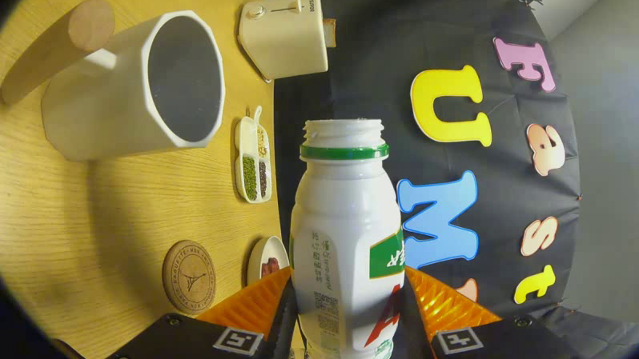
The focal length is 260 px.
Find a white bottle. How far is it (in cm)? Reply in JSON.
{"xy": [346, 244], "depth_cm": 9.4}
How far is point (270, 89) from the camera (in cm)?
68.6
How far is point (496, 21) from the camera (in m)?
0.851
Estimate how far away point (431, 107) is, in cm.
83.5
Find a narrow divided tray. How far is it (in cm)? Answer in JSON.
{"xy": [253, 160], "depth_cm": 47.2}
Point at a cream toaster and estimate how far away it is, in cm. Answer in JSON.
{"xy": [283, 36], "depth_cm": 43.1}
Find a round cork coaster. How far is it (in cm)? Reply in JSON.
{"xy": [189, 277], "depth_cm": 22.5}
